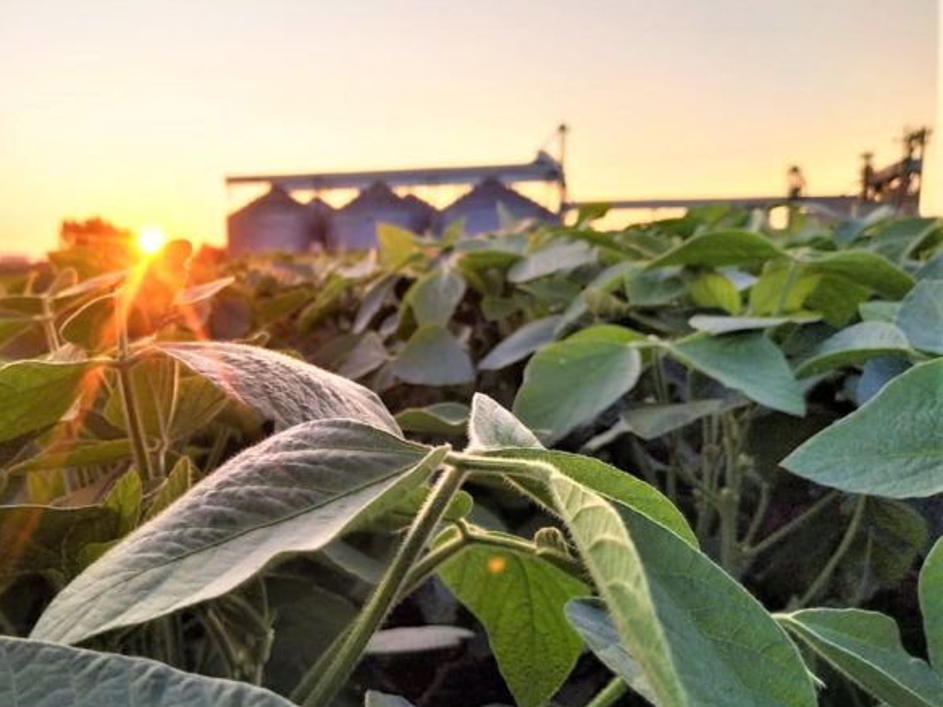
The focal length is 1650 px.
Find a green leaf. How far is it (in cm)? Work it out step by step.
Pixel: (243, 523)
Opposite edges: (36, 630), (443, 449)
Size in pixels = √((443 - 36)² + (630 - 449)²) = 445 px
Physical size ≈ 10.3 cm
Depth = focal length · physical size / size in pixels = 1650 · 10.3 / 445 = 38.2 cm
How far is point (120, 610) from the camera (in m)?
0.378
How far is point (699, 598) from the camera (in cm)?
37.8
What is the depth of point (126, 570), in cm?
37.9
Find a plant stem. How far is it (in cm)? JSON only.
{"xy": [385, 594], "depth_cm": 38.5}
